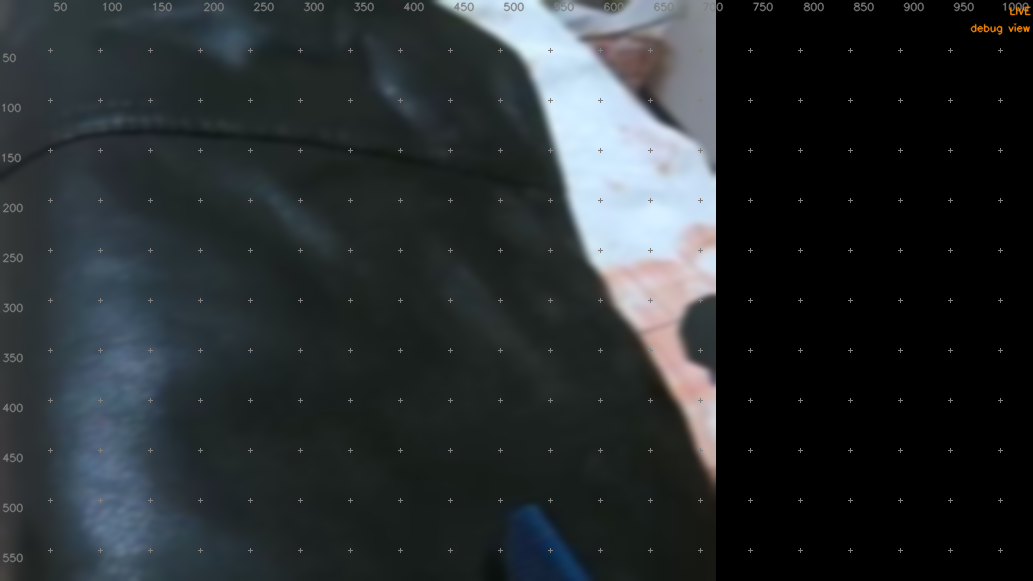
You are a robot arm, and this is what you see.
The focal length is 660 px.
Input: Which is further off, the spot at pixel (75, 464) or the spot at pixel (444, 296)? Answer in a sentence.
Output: It would be the spot at pixel (444, 296).
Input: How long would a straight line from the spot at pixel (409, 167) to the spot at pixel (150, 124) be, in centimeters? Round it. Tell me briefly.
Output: approx 7 cm
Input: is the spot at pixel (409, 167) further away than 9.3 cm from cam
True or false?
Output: true
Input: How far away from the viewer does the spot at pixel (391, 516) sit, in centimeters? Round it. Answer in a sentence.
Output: The camera is 12 cm from the spot at pixel (391, 516).
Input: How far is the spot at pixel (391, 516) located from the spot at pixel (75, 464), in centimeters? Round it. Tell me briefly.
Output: Looks like 6 cm.
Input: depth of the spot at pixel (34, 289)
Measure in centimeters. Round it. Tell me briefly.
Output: About 12 cm from the camera.
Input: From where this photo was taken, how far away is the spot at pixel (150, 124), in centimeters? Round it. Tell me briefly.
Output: 15 cm from the camera.
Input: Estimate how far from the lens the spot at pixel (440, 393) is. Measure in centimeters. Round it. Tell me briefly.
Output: Roughly 15 cm.
